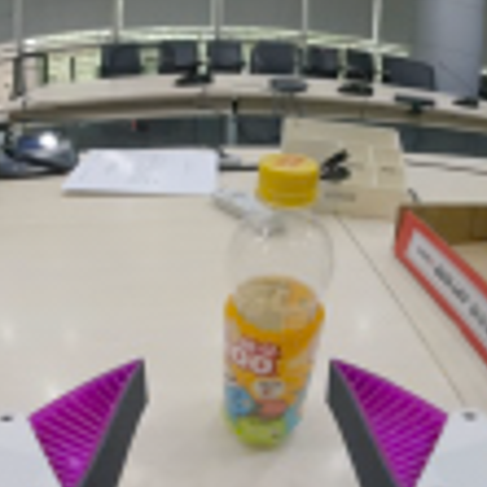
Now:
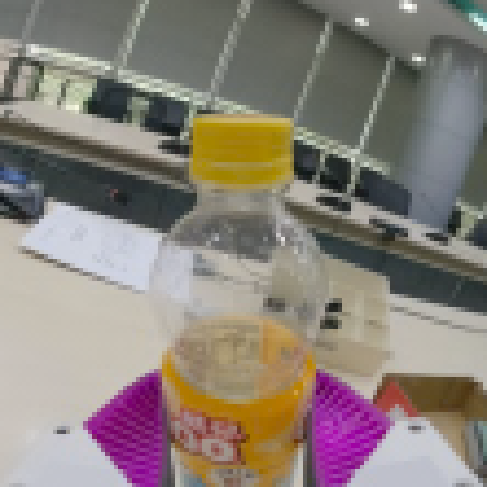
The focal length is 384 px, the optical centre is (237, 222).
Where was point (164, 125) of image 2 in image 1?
[178, 66]
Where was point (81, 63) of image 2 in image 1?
[81, 38]
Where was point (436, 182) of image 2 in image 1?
[456, 52]
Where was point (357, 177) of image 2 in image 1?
[381, 66]
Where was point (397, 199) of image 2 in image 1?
[422, 77]
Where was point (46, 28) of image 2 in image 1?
[35, 20]
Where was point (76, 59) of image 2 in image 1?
[75, 36]
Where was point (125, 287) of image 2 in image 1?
[162, 195]
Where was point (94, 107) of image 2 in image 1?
[106, 71]
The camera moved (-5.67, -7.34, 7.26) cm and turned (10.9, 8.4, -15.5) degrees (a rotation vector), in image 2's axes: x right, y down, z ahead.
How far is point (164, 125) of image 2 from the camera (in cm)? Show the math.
In image 1: (178, 66)
Lens distortion: too large to triangulate
Estimated depth ~ 471.3 cm
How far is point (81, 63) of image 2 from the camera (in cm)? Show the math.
In image 1: (81, 38)
Lens distortion: too large to triangulate
Estimated depth ~ 455.8 cm
